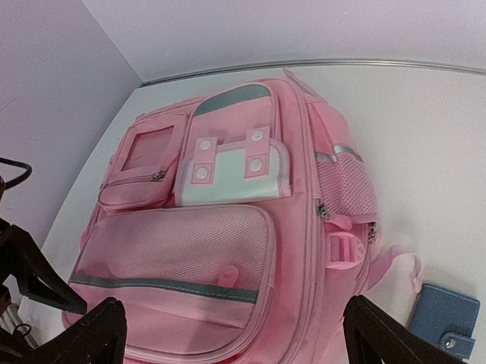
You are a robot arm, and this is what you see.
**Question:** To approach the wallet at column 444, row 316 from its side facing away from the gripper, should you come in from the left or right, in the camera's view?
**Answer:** right

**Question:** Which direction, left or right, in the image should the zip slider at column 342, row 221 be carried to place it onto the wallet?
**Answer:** right

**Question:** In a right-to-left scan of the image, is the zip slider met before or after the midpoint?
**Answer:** before

